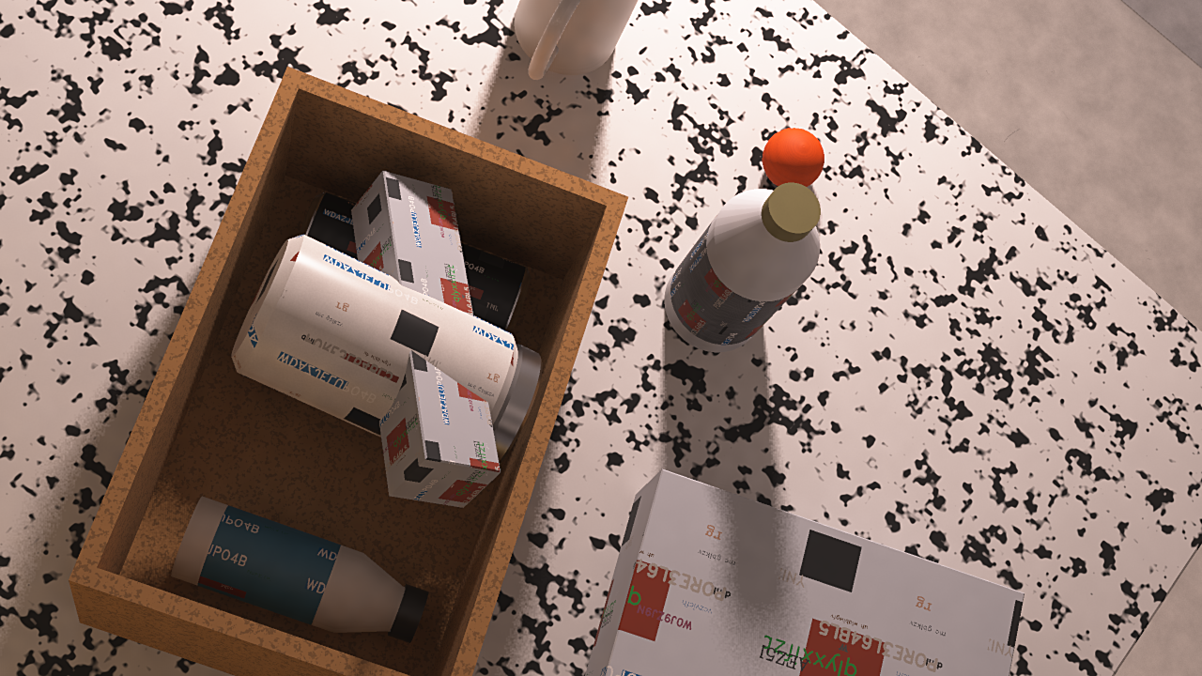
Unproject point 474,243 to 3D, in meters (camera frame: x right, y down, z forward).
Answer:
(-0.077, -0.058, 1.075)

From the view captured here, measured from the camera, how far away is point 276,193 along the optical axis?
1.055 meters

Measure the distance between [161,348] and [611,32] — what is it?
0.335m

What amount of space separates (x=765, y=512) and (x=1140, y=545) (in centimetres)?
27.8

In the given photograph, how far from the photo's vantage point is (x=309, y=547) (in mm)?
954

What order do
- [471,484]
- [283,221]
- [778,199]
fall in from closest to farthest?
[471,484], [778,199], [283,221]

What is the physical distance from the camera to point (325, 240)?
3.293ft

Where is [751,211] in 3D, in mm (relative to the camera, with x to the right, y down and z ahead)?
(84, -70, 984)

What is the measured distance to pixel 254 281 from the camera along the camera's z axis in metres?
1.040

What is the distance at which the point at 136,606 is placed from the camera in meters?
0.861

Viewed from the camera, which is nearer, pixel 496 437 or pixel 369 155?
pixel 496 437

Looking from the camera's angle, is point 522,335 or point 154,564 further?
point 522,335

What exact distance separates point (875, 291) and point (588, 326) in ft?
0.635

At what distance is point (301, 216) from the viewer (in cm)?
106.0

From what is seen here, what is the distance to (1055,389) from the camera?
114.3cm

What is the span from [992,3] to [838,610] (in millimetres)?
1425

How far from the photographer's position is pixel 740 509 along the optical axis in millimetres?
1000
